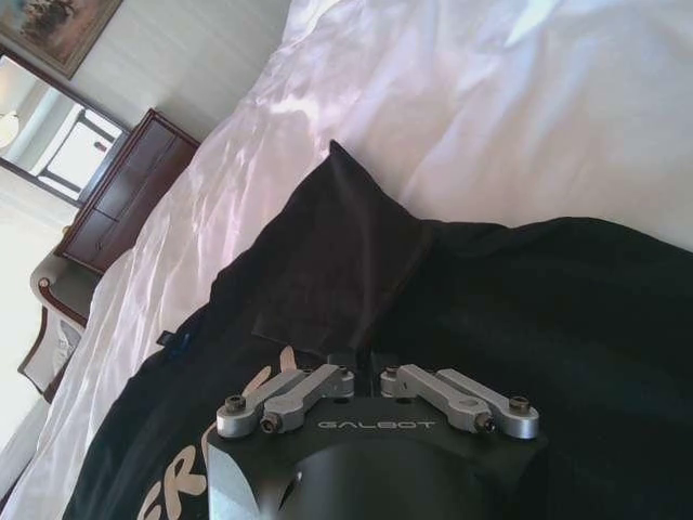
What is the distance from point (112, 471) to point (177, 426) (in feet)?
0.384

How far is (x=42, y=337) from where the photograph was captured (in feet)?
10.349

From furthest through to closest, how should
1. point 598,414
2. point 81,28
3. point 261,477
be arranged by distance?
point 81,28
point 598,414
point 261,477

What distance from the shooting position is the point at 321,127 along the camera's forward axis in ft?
1.766

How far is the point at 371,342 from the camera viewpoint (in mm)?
242

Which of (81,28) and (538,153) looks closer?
(538,153)

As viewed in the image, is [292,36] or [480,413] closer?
[480,413]

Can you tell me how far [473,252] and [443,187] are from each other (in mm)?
72

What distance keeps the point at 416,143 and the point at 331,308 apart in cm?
14.4

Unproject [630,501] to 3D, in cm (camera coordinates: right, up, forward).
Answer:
(8.9, -7.3, 12.9)

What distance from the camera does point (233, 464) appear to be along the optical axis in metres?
0.107

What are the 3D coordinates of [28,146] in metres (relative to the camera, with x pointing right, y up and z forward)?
(-2.107, 0.782, 2.818)

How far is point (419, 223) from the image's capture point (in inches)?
10.26

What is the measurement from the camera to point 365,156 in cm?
38.3

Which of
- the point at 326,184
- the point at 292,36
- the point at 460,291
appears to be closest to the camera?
the point at 460,291

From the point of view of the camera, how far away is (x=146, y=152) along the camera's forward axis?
8.839 feet

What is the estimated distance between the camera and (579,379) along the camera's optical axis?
155 millimetres

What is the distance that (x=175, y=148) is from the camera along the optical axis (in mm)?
2750

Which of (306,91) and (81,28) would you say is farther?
(81,28)

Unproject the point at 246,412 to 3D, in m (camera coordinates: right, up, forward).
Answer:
(-0.028, -0.044, 0.124)

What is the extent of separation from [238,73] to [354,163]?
3171 mm

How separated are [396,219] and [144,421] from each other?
0.985 feet

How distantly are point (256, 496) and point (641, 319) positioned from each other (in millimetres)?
140
